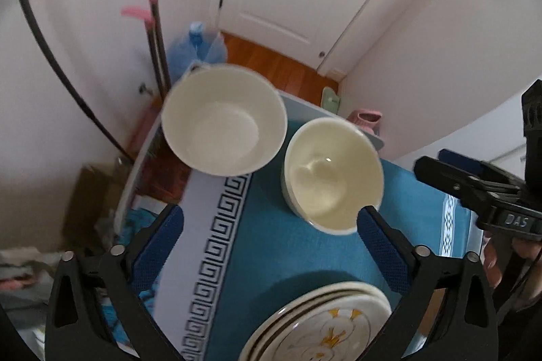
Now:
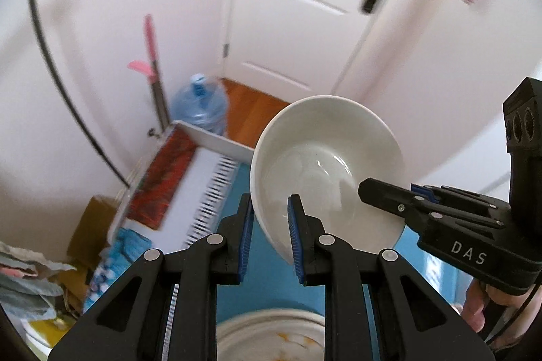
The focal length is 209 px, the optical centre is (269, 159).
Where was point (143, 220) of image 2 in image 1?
[156, 194]
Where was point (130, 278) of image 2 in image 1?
on the gripper
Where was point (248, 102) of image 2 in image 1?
[243, 54]
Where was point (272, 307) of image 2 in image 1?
[315, 279]
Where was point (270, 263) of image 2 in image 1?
[312, 230]
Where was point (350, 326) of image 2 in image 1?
on the gripper
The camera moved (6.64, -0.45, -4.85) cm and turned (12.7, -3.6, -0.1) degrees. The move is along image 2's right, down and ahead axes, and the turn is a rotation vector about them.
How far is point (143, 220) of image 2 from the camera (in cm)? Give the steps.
In image 1: (156, 194)
Lens distortion: too large to triangulate
Depth ≈ 23.8 cm
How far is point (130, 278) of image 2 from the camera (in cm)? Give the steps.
In image 1: it moves with the camera, so can't triangulate
Depth ≈ 5.3 cm
